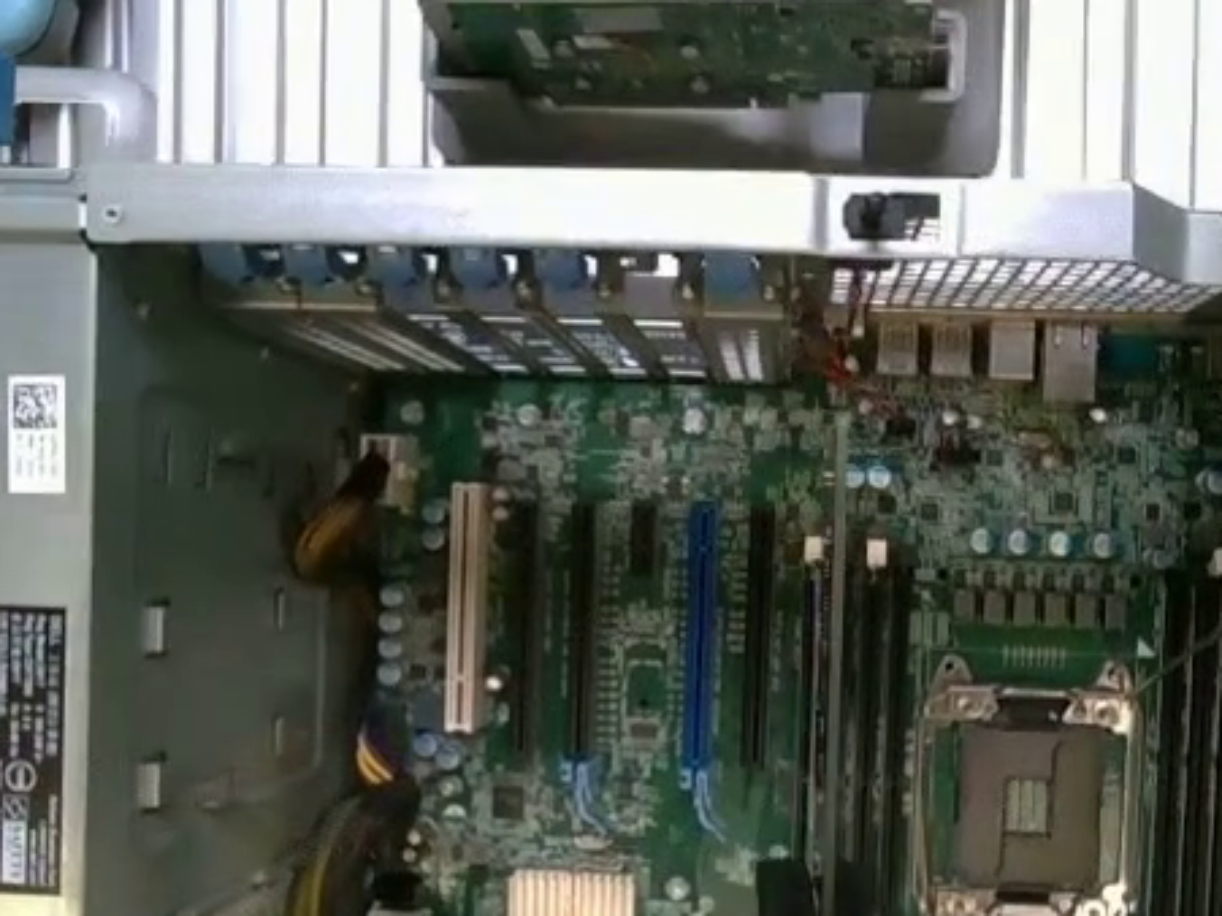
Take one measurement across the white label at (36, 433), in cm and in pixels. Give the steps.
True span ≈ 2.5 cm
Edge pixels: (36, 378), (36, 491)
Span in the image = 491 − 378 = 113 px
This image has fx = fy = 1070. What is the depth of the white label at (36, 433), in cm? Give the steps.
Distance = focal length × true span ÷ span in the image = 1070 × 2.5 ÷ 113 = 23.7 cm
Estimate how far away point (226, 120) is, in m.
0.399
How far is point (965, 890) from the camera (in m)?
0.370
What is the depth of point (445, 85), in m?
0.354
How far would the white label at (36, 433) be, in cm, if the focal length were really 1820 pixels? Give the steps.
Distance = focal length × true span ÷ span in the image = 1820 × 2.5 ÷ 113 = 40.3 cm
